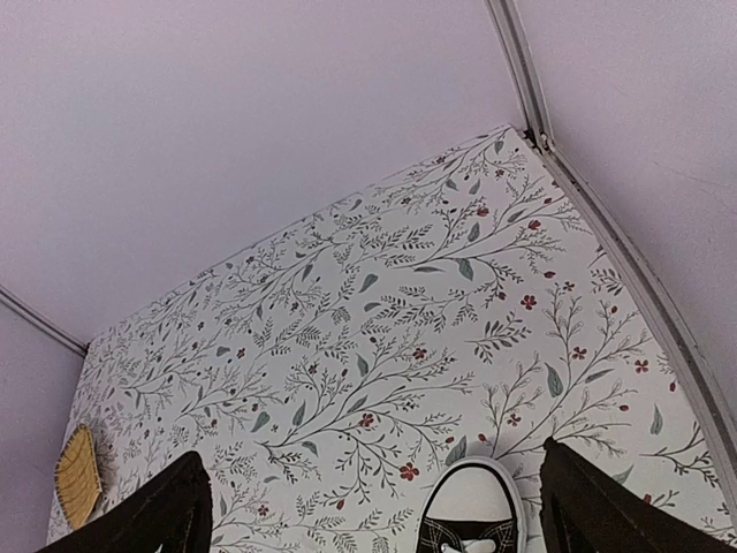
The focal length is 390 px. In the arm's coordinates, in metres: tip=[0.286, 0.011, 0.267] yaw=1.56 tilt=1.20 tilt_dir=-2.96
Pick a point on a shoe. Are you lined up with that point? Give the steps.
Shoe: at (472, 513)
Spot straight below the gripper: (508, 515)
Offset right in the picture ≈ -0.026 m
Offset up in the picture ≈ 0.006 m
Picture right, in the arm's axes = (cos(yaw), sin(yaw)) = (cos(1.56), sin(1.56)) = (0.011, 1.000)
Picture up, in the arm's axes = (-sin(yaw), cos(yaw)) = (-1.000, 0.011)
Move = offset right * picture right + offset up * picture up = -0.026 * (0.011, 1.000) + 0.006 * (-1.000, 0.011) = (-0.006, -0.026) m
Target = tip + move = (0.286, 0.011) + (-0.006, -0.026) = (0.280, -0.015) m
Distance to move = sqrt((-0.006)^2 + (-0.026)^2) = 0.027 m
Lined up (within 0.02 m)? 0.027 >= 0.02, so no
